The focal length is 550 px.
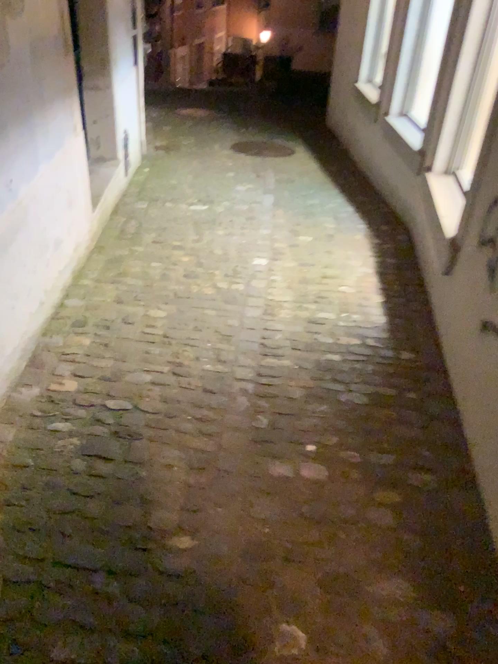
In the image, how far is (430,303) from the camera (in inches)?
108

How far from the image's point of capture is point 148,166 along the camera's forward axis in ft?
15.6

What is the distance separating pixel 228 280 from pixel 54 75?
4.05ft

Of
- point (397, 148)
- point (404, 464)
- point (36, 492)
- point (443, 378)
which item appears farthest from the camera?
point (397, 148)

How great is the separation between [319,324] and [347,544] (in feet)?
3.98

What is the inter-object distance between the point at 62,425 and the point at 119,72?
9.90 feet

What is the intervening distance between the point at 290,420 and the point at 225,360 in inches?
16.9

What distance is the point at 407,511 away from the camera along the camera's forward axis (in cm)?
157

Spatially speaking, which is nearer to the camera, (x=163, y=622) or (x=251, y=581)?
(x=163, y=622)

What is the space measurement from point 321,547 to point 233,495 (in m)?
0.30

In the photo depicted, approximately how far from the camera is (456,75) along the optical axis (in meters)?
3.18

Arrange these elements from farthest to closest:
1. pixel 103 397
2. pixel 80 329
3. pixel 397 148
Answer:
pixel 397 148
pixel 80 329
pixel 103 397

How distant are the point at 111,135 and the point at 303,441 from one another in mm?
2992

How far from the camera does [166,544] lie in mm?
1444

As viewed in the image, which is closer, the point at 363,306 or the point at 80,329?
the point at 80,329

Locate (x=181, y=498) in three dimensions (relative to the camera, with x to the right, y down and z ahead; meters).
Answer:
(-0.19, 0.50, 1.59)

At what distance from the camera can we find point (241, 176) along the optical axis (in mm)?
4676

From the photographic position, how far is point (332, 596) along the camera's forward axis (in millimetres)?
1332

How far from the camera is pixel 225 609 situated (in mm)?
1293

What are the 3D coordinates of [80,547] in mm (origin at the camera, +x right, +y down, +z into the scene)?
(-432, 574, 1416)

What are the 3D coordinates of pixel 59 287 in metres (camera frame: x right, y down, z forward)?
(-0.86, -0.17, 2.50)

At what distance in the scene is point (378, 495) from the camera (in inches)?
63.9

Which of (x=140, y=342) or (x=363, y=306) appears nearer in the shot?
(x=140, y=342)
